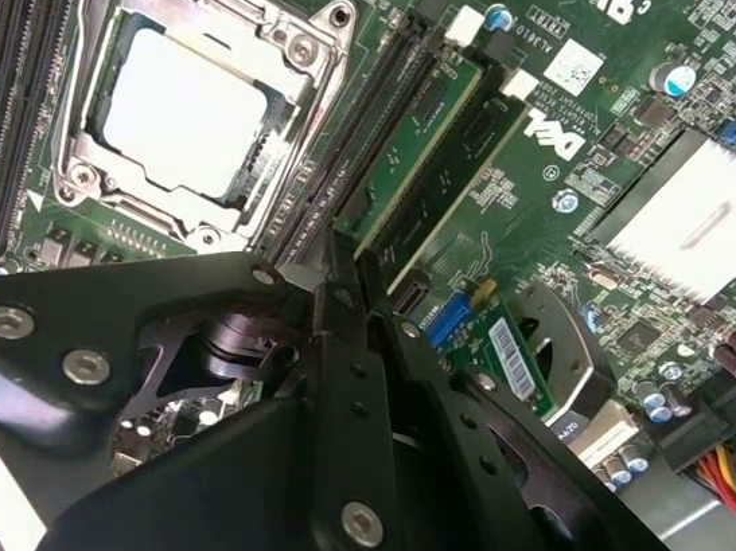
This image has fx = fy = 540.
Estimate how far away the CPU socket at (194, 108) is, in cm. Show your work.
Physical size ≈ 7.8 cm
Edges: (67, 82), (314, 133)
Apparent size = sqrt((314 - 67)^2 + (133 - 82)^2) = 252 px
Distance from the camera = focal length * physical size / apparent size = 540 * 7.8 / 252 = 16.7 cm
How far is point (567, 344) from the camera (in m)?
0.14
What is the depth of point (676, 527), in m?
0.21
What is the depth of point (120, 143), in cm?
17.0
